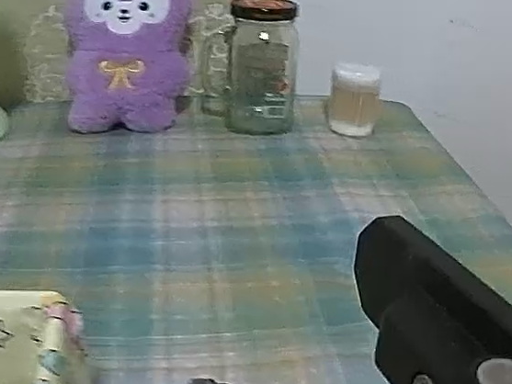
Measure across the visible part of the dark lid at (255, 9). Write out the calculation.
Actual size ≈ 6.8 cm
Endpoints: (231, 9), (297, 9)
Size in pixels = 297 − 231 = 66 px
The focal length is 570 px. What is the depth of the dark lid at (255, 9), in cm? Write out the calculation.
Depth = focal length × actual size / size in pixels = 570 × 6.8 / 66 = 58.7 cm
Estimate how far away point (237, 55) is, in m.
0.577
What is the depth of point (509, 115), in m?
0.752
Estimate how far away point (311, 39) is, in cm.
67.9
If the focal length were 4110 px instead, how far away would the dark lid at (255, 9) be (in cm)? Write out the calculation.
Depth = focal length × actual size / size in pixels = 4110 × 6.8 / 66 = 423.5 cm
